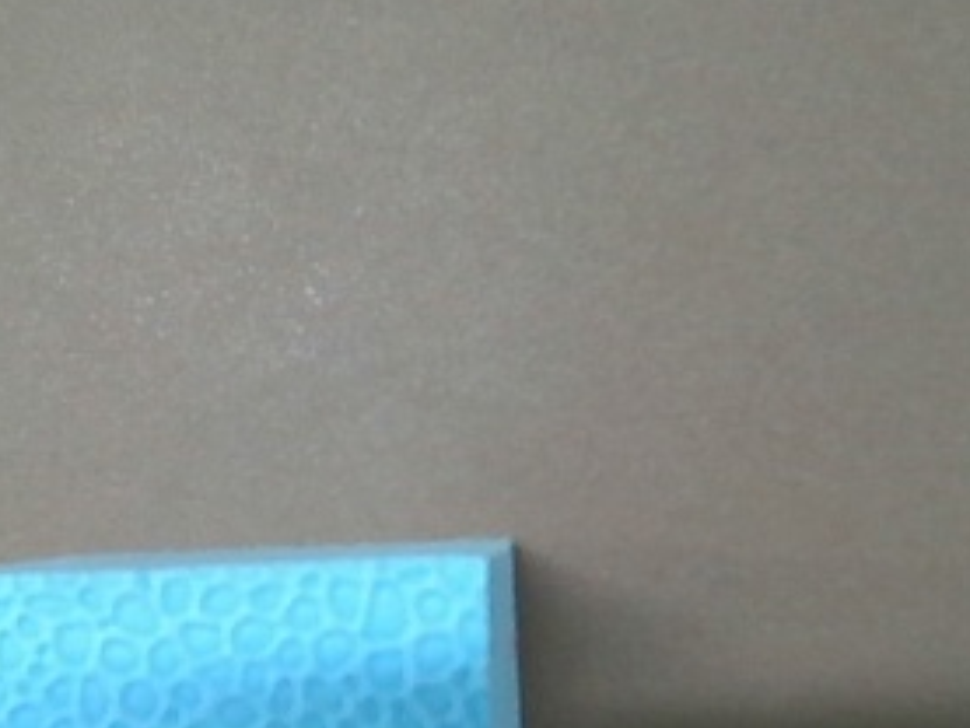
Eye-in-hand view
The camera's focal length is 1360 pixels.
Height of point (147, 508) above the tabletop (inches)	0
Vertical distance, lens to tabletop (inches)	7
